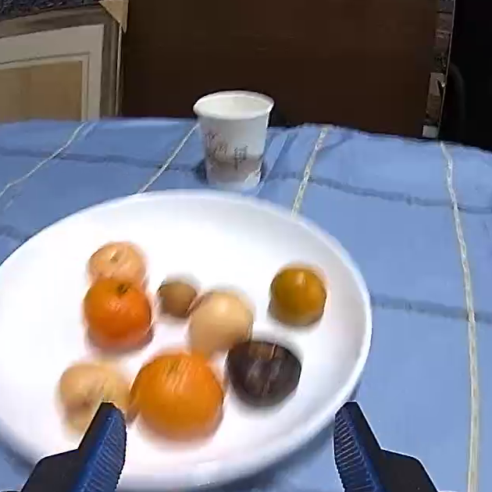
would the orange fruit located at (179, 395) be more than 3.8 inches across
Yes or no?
No.

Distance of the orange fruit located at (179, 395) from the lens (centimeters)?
Around 23.1 centimeters.

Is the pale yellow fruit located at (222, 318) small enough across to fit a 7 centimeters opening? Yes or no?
Yes.

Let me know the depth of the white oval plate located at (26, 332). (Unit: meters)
Approximately 0.301 meters.

